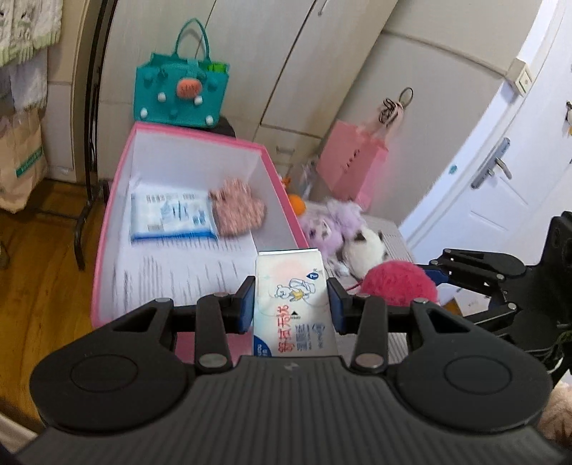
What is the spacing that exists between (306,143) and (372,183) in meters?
0.492

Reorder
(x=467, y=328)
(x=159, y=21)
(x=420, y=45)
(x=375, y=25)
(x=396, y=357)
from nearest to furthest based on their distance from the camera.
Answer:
1. (x=467, y=328)
2. (x=396, y=357)
3. (x=159, y=21)
4. (x=420, y=45)
5. (x=375, y=25)

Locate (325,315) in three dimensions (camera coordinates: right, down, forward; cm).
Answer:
(1.9, 4.8, 12.9)

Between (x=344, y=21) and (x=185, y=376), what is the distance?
1.205 metres

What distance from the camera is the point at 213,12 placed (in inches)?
27.41

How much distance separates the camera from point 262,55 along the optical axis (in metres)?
0.888

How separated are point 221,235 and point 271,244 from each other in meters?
0.075

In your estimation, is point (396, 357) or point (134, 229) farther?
point (396, 357)

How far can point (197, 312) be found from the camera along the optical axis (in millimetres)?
89

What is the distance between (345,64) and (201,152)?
95.4 cm

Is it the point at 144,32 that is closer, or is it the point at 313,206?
the point at 313,206

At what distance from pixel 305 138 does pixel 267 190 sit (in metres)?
0.966

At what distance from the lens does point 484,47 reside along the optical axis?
1.737 feet

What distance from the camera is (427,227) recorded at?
34.51 inches

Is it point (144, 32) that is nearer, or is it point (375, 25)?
point (144, 32)

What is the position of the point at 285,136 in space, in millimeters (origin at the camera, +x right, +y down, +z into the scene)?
(-17, -400, 1220)

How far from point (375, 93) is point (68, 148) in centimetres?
143.3

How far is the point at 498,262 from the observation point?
0.186 m

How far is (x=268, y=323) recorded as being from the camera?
0.413 ft

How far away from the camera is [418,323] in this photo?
77 millimetres

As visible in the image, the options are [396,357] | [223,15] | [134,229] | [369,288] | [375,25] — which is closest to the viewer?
[369,288]

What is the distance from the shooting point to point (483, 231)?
998mm

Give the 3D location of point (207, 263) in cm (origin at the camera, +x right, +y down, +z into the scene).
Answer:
(-10.9, 5.5, 34.1)
